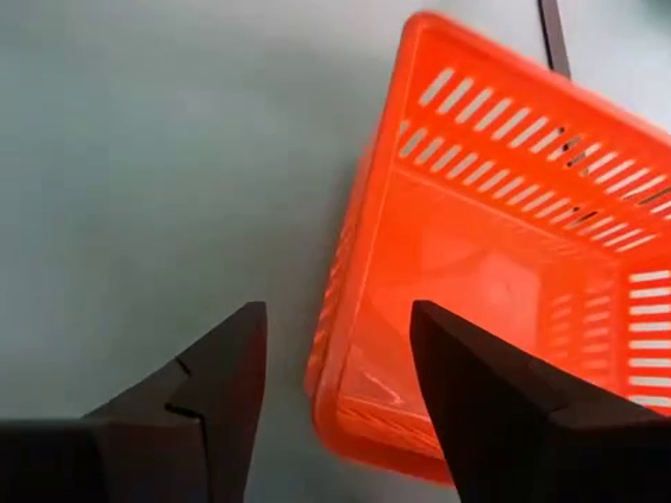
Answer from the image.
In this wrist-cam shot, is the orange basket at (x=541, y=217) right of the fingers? Yes.
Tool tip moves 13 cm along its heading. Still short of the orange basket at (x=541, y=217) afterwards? No.
